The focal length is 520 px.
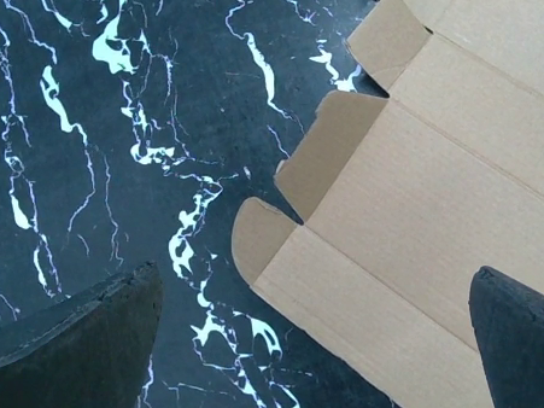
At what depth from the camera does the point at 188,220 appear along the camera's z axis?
1.114 ft

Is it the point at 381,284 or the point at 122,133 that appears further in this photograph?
the point at 122,133

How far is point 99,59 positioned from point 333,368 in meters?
0.258

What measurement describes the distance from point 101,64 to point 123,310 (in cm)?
28.6

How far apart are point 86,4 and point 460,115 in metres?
0.268

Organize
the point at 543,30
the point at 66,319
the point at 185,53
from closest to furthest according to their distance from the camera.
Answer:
the point at 66,319
the point at 543,30
the point at 185,53

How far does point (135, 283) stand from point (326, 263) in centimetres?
18.9

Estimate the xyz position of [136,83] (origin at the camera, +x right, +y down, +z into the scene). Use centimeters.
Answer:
(-8.9, -8.0, 36.1)

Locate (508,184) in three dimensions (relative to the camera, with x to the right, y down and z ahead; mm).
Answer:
(133, -11, 282)

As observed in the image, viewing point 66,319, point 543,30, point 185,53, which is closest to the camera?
point 66,319

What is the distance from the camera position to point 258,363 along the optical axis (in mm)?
316

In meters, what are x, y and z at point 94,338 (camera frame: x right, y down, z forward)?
(-0.036, 0.027, 0.109)

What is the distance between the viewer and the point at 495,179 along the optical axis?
285 millimetres

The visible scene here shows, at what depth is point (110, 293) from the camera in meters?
0.119

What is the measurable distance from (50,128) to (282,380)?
235mm

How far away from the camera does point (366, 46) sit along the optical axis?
11.63 inches

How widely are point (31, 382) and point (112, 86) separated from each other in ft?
1.010

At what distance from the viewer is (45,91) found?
0.383 metres

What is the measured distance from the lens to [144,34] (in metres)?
0.363

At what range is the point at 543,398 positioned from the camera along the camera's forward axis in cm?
9.5

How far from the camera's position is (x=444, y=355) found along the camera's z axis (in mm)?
284

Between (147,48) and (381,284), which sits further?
(147,48)
